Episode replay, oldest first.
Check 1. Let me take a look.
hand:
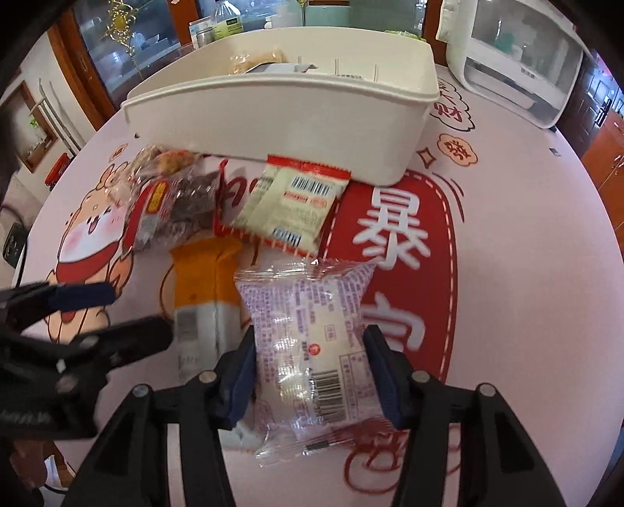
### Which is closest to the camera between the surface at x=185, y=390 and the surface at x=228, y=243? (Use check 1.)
The surface at x=185, y=390

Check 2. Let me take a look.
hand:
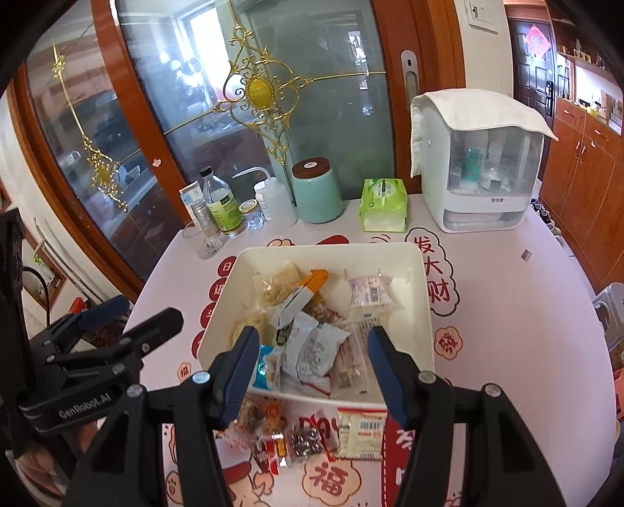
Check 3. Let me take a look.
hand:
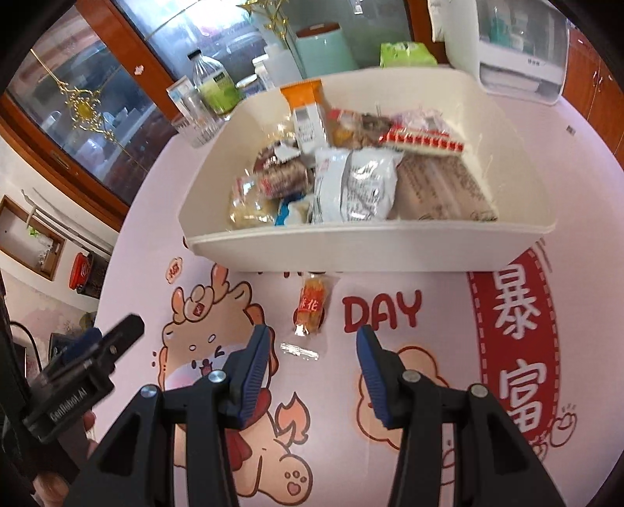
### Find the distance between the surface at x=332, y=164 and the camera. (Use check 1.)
Roughly 166 mm

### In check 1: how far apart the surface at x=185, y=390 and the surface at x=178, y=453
Roughly 98 mm

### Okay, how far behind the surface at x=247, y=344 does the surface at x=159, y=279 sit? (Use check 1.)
Roughly 55 mm

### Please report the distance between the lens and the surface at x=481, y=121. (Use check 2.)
Roughly 259 mm

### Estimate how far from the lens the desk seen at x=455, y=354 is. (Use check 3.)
Roughly 161 mm

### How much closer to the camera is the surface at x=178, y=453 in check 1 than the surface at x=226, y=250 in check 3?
88 mm

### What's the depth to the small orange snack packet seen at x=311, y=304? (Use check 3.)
Roughly 196 mm

